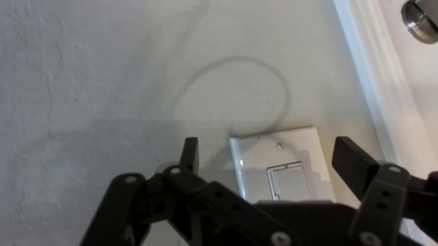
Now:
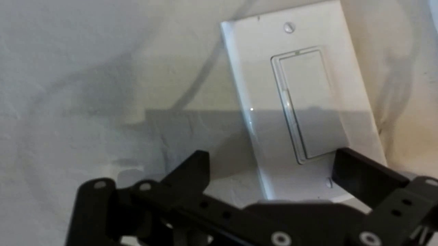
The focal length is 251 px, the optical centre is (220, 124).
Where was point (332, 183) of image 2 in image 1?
out of view
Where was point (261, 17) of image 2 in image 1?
[260, 137]
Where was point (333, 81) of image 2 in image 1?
[312, 189]
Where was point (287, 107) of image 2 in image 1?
hidden
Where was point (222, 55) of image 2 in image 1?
[229, 163]
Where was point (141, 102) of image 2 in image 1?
hidden
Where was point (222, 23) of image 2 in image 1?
[231, 139]
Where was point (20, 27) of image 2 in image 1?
[73, 130]
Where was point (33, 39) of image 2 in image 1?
[82, 141]
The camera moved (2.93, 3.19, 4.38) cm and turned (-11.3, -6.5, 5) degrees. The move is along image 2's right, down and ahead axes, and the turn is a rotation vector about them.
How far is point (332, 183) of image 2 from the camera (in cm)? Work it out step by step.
Same point in image 1: out of view, so can't triangulate
Estimated depth: about 14.8 cm
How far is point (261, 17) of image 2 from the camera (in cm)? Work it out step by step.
Same point in image 1: (260, 137)
Lens distortion: small
Without the rotation = (260, 137) rotated by (11.3, 6.5, -5) degrees = (289, 82)
Shift in y = 82 - 17 = 65 px
Pixels from centre = 82 - 124 = -42 px
Depth = (focal length * move down - pixels from centre * move ahead) / shift = (251 * 3.19 - (-42) * 4.38) / 65 = (800.69 - (-183.96)) / 65 = 984.65 / 65 = 15.1 cm
